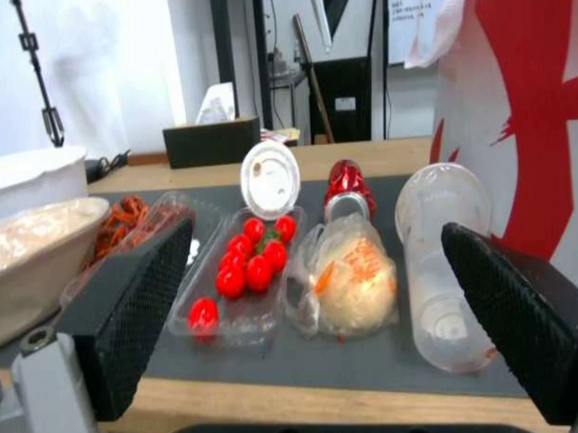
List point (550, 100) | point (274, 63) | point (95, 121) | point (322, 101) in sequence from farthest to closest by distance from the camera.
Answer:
point (322, 101) → point (274, 63) → point (95, 121) → point (550, 100)

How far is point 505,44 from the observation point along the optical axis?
265 mm

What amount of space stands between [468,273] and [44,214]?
0.486 metres

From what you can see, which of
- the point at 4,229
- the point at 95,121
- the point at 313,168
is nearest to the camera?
the point at 4,229

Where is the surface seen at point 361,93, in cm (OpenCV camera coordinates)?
(62.8, -80.0, 262.4)

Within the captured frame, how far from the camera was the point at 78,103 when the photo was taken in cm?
88.3

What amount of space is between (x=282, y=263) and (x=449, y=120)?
0.252m

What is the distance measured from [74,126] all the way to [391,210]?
3.076 feet

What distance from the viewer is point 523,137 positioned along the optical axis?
0.256m

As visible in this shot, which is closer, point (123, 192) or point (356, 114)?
point (123, 192)

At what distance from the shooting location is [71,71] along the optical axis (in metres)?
0.857

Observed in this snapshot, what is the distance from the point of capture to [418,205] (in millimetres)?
294

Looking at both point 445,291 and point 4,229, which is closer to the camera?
point 445,291

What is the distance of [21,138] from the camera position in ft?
3.101

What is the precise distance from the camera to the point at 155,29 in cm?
78.7

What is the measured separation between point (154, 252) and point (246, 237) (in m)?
0.290

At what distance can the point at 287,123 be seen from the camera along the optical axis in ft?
6.095

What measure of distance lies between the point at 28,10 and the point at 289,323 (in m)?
1.018

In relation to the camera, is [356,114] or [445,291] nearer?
[445,291]

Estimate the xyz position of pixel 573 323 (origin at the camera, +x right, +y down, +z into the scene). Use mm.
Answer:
(66, 19, 70)

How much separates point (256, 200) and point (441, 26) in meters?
0.293

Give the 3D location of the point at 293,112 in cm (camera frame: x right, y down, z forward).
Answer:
(2.5, -47.5, 184.3)

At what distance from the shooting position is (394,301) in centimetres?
27.6
